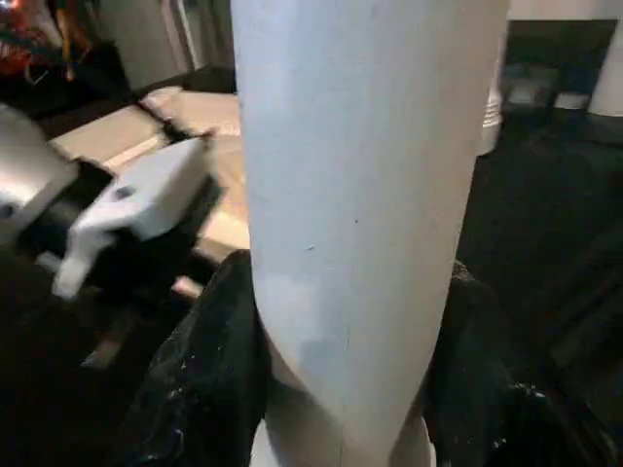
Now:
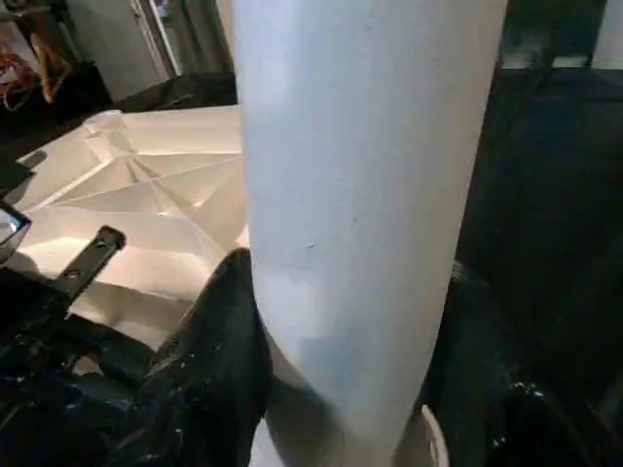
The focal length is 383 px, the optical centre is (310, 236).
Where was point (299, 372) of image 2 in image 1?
moved
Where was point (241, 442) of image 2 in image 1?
on the gripper
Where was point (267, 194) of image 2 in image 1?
on the gripper
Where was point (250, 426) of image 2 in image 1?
on the gripper
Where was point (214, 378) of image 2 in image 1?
on the gripper
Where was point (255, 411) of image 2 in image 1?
on the gripper
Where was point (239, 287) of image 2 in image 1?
on the gripper
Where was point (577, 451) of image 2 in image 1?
on the gripper
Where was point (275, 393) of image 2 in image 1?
on the gripper
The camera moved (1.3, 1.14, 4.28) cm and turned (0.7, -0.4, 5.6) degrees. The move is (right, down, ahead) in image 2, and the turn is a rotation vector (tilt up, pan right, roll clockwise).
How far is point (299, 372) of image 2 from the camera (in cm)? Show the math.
Same point in image 1: it moved, so can't triangulate
Estimated depth ≈ 7.7 cm
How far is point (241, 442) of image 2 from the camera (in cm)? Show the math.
Same point in image 1: it moves with the camera, so can't triangulate
Estimated depth ≈ 7.2 cm
